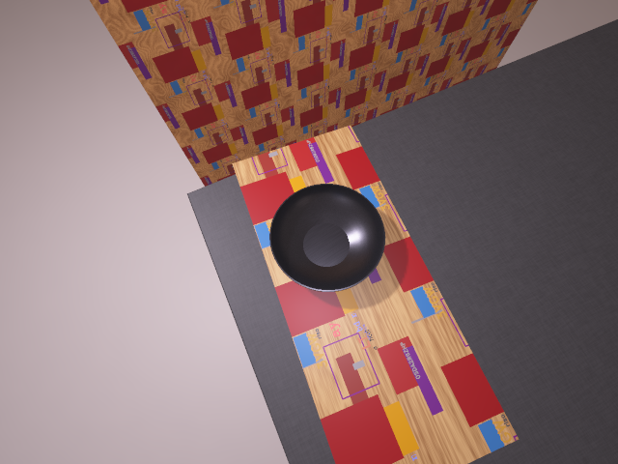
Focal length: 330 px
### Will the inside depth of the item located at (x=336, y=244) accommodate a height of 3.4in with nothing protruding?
no

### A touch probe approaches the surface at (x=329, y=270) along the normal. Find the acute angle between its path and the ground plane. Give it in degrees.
67

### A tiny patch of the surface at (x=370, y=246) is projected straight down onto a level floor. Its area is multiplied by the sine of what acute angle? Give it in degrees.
51

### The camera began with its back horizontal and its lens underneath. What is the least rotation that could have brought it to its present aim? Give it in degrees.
22

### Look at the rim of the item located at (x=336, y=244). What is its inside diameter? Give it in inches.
6.9

